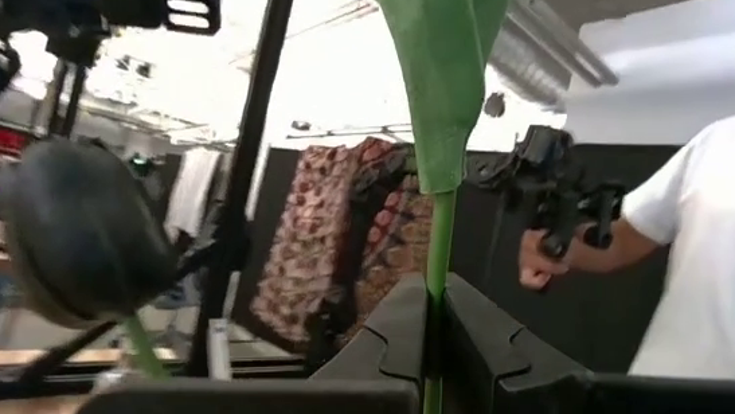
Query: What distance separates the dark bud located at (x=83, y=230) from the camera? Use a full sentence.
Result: In camera coordinates, the dark bud located at (x=83, y=230) has a depth of 0.10 metres.
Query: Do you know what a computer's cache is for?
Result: A cache keeps frequently used data close at hand so it can be accessed faster.
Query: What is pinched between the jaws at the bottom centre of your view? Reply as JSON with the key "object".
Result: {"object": "green stem"}
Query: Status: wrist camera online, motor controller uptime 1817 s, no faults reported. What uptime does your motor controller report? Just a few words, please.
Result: 1817 s
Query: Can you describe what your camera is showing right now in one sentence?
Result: A black gripper holds a green stem with a leaf-like top in an indoor workspace, with patterned fabric hanging behind and a person in a white shirt on the right.
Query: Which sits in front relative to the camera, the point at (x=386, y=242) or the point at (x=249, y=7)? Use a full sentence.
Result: Looking at the point at (x=386, y=242) and the point at (x=249, y=7), what sits nearer the lens is the point at (x=386, y=242).
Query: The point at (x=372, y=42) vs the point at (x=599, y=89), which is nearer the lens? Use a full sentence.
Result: When the point at (x=372, y=42) and the point at (x=599, y=89) are compared by distance to the camera, the closer is the point at (x=599, y=89).
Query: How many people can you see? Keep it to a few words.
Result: One person
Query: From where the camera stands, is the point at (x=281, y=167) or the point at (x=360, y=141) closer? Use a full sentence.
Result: Depth-wise, of the point at (x=281, y=167) and the point at (x=360, y=141), the nearer is the point at (x=360, y=141).
